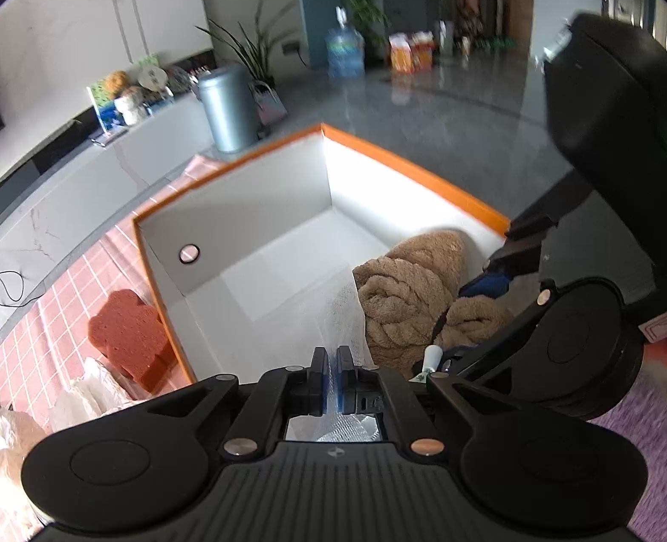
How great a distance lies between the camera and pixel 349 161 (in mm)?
347

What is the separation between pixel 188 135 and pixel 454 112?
1436 mm

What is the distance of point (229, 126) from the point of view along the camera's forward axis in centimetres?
131.4

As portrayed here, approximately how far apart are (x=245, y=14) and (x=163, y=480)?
83.66 inches

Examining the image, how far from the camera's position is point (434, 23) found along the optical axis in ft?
7.613

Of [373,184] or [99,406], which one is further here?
[373,184]

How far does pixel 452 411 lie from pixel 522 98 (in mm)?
2582

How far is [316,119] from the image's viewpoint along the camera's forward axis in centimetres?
157.4

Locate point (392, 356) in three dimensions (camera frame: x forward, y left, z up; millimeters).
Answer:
(245, -47, -68)

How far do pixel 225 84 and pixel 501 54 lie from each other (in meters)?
3.612

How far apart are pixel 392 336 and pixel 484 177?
1154 millimetres

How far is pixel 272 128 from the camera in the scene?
1.528 metres

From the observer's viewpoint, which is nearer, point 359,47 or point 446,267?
point 446,267

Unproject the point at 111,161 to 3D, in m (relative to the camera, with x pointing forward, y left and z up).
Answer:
(1.078, 0.963, 0.481)

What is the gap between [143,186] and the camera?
1.262 metres

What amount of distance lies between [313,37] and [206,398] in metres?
2.467

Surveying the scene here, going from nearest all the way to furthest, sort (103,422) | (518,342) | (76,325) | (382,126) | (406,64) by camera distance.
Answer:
(103,422)
(518,342)
(76,325)
(382,126)
(406,64)

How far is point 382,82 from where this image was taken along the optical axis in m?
1.956

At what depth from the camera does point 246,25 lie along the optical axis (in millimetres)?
1432

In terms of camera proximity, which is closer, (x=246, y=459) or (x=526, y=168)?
(x=246, y=459)

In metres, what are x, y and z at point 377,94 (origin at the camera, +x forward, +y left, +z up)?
(1.785, -0.276, 1.122)

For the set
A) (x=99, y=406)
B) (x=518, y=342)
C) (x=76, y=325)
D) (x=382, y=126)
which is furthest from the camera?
(x=382, y=126)

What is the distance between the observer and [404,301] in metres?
0.253
